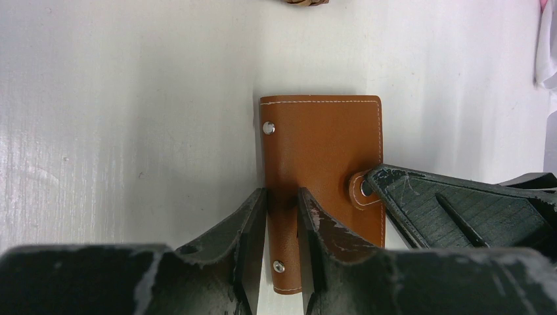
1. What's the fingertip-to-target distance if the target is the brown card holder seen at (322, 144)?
Around 3.5cm.
